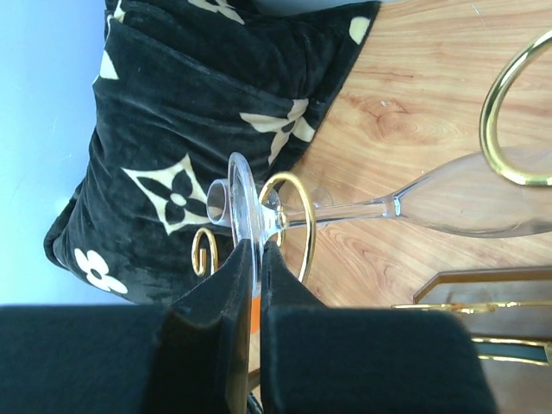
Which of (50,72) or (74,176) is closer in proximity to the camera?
(50,72)

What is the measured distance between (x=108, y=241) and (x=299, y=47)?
1.461 feet

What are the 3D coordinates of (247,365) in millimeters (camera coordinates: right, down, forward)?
(-8, 47, 99)

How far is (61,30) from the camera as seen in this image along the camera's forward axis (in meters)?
0.619

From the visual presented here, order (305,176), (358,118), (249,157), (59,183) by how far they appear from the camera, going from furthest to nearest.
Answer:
(59,183) → (305,176) → (249,157) → (358,118)

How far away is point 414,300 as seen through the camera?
0.393 metres

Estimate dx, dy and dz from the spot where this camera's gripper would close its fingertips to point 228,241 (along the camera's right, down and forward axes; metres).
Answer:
(-0.074, 0.046, 0.461)

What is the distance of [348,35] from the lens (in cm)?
49.0

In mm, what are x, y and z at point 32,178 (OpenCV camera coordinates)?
(-493, -53, 679)

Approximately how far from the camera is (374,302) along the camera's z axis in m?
0.440

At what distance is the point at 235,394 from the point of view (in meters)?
0.075

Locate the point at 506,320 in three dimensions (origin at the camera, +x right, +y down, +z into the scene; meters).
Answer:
(0.217, 0.108, 0.309)

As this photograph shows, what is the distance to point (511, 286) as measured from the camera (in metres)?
0.309

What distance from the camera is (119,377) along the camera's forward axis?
0.029 metres

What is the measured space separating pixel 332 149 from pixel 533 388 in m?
0.363

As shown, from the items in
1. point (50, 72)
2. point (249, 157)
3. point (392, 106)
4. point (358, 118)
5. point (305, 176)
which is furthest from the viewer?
point (50, 72)

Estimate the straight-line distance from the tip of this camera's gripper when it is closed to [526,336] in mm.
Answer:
291

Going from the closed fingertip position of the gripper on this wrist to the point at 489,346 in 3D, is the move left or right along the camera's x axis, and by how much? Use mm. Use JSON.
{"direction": "right", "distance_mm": 207}

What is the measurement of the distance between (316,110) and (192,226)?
273 millimetres

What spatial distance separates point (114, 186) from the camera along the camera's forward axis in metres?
0.529

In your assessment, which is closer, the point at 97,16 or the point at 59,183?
the point at 97,16

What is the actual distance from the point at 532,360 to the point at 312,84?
42.3cm

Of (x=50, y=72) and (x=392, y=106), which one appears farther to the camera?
(x=50, y=72)

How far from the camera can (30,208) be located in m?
0.695

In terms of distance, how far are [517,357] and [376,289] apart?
17.3cm

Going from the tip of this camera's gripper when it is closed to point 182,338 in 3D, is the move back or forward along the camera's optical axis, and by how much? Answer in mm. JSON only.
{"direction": "back", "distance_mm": 107}

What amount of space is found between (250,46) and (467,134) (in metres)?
0.304
